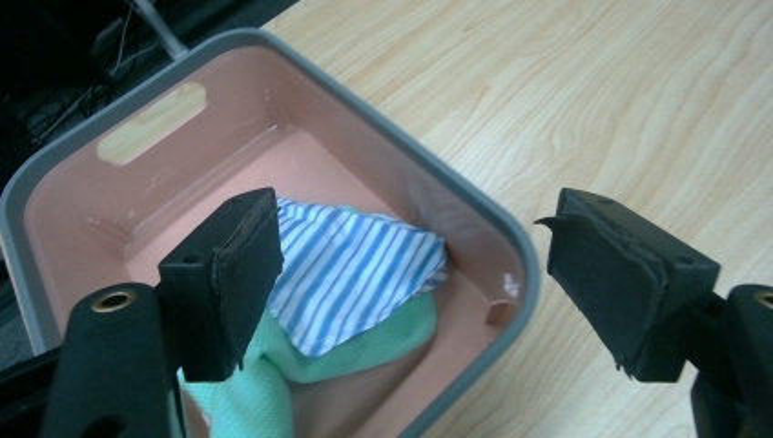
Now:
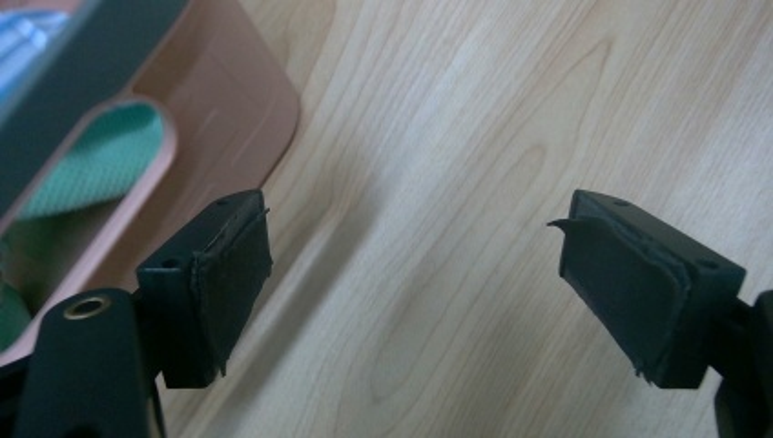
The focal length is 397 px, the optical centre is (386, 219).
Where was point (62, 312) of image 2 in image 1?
on the gripper
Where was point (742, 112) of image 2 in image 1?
out of view
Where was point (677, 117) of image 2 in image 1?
out of view
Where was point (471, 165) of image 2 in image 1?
[631, 419]
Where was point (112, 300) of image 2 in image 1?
on the gripper
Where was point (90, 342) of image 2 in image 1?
on the gripper
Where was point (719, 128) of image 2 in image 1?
out of view
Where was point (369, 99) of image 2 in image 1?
[553, 335]
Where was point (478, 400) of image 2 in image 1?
out of view
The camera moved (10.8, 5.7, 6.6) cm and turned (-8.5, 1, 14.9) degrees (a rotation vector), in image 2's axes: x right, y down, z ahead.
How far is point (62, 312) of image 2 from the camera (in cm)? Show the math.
Same point in image 1: it moves with the camera, so can't triangulate
Estimated depth: about 6.5 cm
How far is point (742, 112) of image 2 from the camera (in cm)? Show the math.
Same point in image 1: out of view, so can't triangulate
Estimated depth: about 12.8 cm
